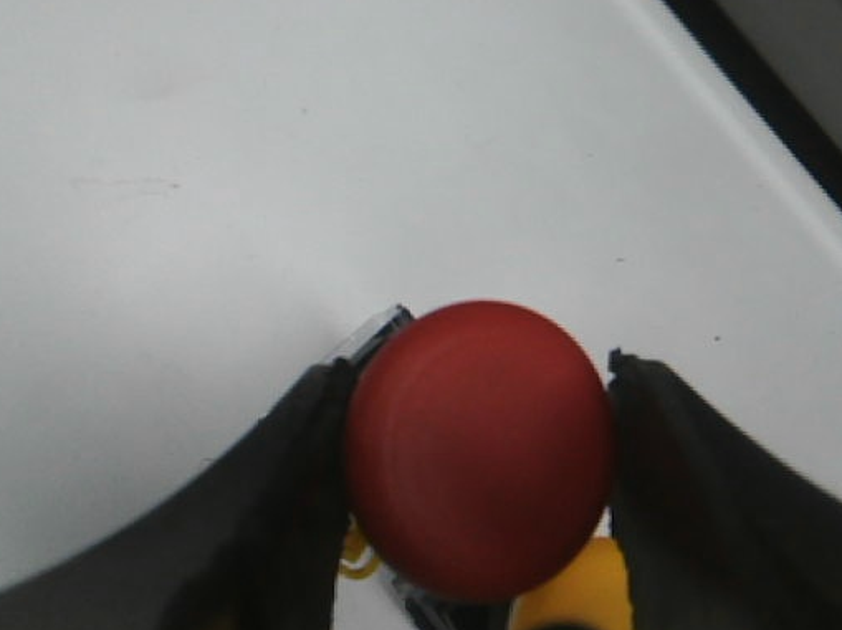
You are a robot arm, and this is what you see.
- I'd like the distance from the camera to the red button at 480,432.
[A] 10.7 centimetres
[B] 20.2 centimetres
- A
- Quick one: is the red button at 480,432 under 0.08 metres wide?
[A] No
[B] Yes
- B
